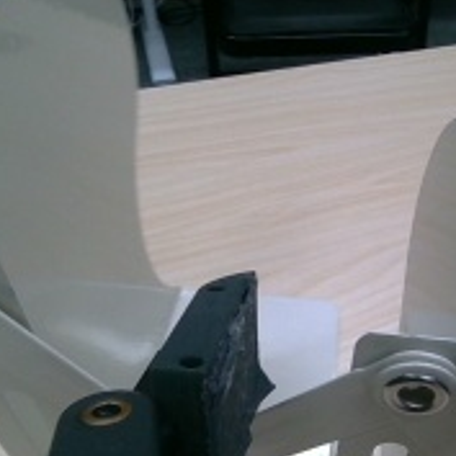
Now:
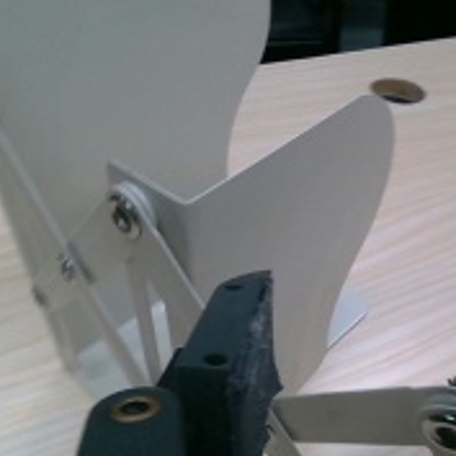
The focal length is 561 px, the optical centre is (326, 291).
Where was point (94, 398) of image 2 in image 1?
hidden
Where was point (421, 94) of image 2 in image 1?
out of view
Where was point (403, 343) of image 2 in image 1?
out of view
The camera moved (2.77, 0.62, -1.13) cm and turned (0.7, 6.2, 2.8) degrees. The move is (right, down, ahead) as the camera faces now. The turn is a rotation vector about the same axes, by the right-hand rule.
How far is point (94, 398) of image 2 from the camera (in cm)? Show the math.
Same point in image 1: hidden, so can't triangulate
Depth ~ 25.4 cm
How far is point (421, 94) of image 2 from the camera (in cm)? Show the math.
Same point in image 1: out of view, so can't triangulate
Depth ~ 50.0 cm
